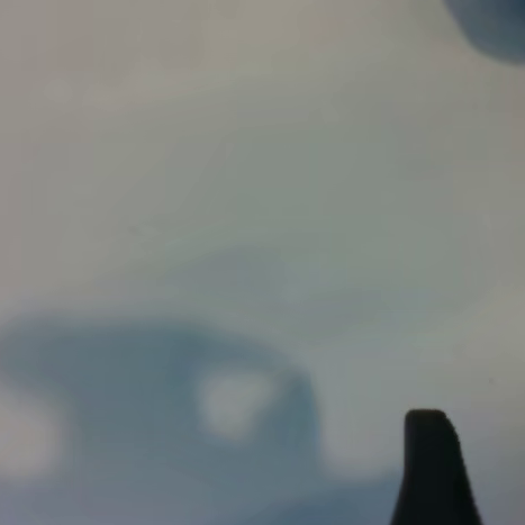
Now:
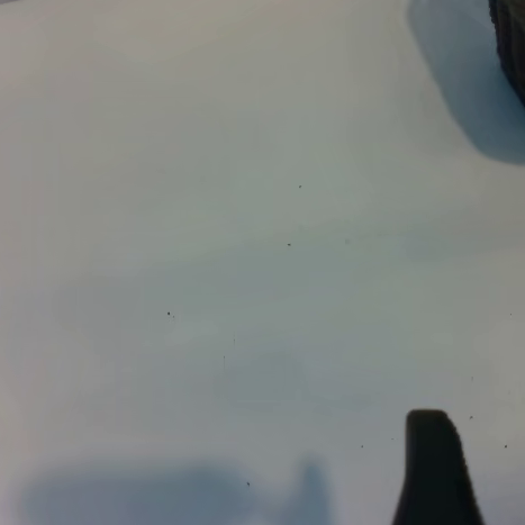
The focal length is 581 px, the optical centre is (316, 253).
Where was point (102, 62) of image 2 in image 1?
out of view
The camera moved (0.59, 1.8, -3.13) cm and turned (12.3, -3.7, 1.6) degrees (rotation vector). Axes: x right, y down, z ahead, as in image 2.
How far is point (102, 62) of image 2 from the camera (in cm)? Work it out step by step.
Match in image 1: out of view, so can't triangulate
Estimated depth ~ 45.9 cm
